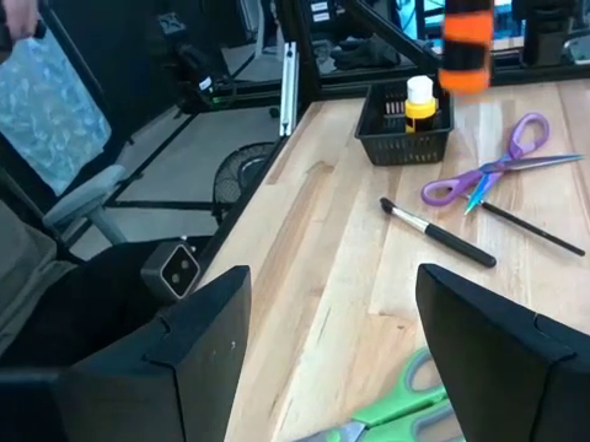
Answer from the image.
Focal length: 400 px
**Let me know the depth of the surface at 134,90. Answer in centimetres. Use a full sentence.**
The depth of the surface at 134,90 is 281.6 centimetres.

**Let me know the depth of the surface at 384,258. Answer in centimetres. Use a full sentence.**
The depth of the surface at 384,258 is 38.8 centimetres.

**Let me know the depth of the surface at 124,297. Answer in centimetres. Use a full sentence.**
The depth of the surface at 124,297 is 65.9 centimetres.

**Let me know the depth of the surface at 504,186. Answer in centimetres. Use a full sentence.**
The depth of the surface at 504,186 is 41.9 centimetres.

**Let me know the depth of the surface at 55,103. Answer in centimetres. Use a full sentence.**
The depth of the surface at 55,103 is 218.1 centimetres.

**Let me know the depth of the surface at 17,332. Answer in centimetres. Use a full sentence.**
The depth of the surface at 17,332 is 65.4 centimetres.

